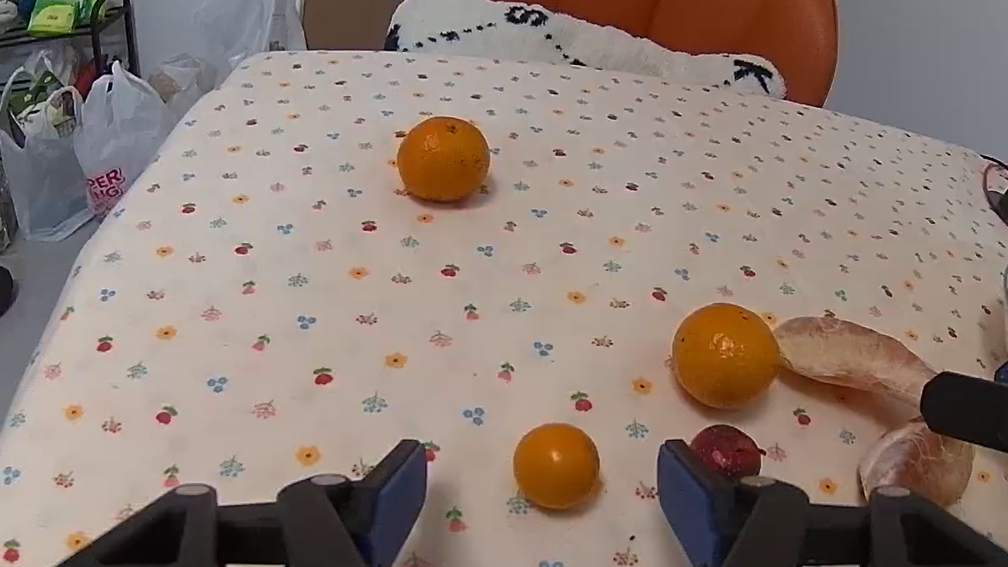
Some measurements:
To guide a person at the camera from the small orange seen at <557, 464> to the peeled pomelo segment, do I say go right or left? right
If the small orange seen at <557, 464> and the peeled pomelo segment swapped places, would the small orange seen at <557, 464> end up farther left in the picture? no
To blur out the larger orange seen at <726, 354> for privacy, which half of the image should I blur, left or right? right
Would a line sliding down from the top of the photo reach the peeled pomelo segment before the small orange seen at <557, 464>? yes
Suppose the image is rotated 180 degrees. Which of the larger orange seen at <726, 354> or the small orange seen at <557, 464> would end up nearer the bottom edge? the larger orange
